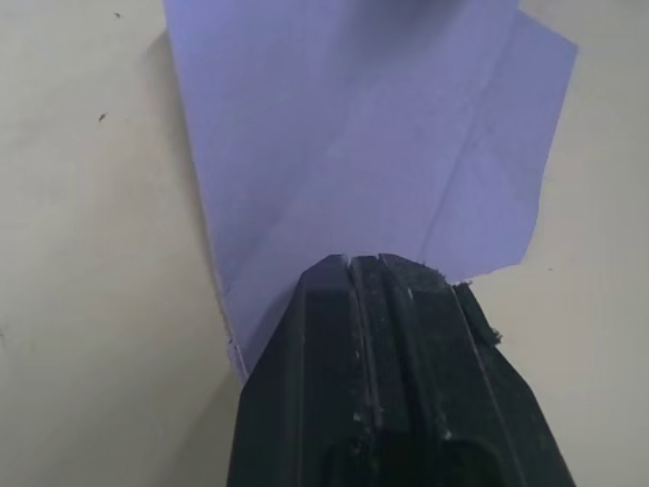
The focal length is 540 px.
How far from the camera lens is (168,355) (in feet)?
0.306

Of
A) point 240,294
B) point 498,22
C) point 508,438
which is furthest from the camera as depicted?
point 498,22

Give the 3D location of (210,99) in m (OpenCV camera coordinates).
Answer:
(-0.022, -0.027, 0.101)

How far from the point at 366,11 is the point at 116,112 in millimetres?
62

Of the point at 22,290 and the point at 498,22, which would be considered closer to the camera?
the point at 22,290

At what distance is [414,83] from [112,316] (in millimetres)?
82

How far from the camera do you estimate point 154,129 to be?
10.6cm

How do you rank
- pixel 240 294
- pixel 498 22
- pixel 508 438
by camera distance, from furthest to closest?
pixel 498 22 → pixel 240 294 → pixel 508 438

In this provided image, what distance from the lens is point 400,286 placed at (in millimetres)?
73

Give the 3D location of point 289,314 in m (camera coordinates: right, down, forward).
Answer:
(-0.005, 0.010, 0.074)

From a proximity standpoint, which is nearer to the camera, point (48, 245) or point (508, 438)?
point (508, 438)

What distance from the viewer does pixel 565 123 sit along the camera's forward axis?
139mm

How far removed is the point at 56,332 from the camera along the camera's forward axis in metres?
0.092

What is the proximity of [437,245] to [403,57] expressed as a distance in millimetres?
47

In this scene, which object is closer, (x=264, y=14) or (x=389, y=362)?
(x=389, y=362)

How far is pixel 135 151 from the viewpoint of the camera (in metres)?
0.105

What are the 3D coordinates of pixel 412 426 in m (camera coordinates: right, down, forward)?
(0.009, 0.020, 0.058)

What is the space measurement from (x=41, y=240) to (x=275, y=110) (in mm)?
50

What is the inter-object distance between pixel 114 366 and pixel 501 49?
0.121 m

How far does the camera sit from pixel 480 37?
14.0cm

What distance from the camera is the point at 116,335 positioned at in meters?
0.094

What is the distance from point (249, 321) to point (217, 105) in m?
0.041

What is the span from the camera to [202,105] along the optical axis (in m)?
0.101
